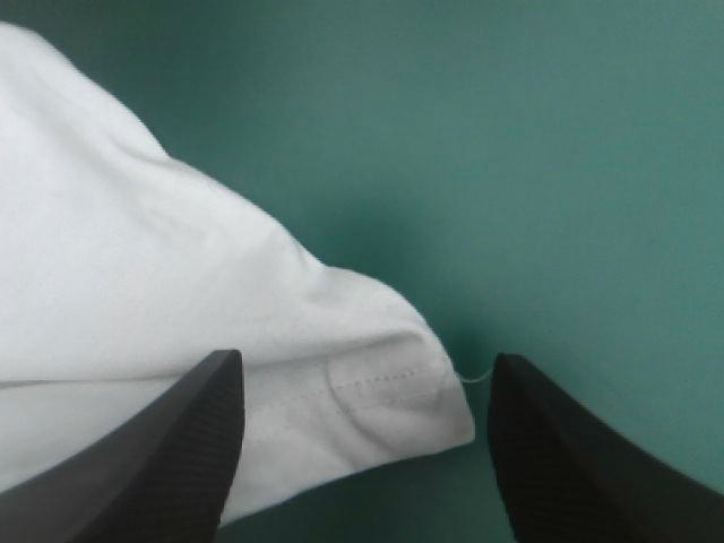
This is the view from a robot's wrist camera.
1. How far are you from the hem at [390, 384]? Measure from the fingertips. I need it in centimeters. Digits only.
1.7
